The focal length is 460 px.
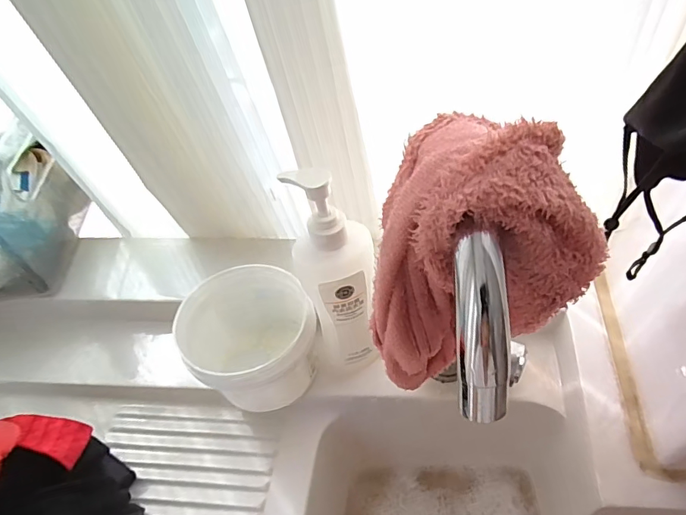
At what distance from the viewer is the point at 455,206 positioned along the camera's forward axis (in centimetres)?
17.5

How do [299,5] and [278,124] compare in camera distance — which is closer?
[299,5]

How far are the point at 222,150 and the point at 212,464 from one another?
1.015ft

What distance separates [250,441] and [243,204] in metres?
0.255

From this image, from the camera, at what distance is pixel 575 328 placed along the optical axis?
1.410ft

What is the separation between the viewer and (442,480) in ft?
1.708

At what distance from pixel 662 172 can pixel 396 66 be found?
22.2 centimetres

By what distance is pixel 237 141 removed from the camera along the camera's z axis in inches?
18.00

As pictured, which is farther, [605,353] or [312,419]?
[312,419]

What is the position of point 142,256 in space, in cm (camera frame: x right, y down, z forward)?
(-26.9, 0.4, 67.1)

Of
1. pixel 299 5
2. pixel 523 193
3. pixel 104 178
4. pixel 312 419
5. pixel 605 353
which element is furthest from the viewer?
pixel 104 178

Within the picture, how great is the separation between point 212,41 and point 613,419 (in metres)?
0.455

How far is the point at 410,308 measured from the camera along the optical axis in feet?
0.793

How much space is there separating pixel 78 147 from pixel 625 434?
61.9 cm

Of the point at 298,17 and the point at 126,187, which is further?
the point at 126,187

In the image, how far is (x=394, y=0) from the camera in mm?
366

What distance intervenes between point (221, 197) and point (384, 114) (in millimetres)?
208

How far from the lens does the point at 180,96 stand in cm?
42.3

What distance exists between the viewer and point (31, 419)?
43.9 centimetres

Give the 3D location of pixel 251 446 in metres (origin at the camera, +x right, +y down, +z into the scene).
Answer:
(-0.090, 0.194, 0.460)

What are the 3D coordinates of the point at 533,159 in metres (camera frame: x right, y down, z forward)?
(0.077, -0.039, 0.178)

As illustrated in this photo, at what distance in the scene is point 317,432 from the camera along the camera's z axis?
0.466m

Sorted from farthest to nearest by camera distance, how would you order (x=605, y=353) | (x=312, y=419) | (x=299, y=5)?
(x=312, y=419) > (x=605, y=353) > (x=299, y=5)
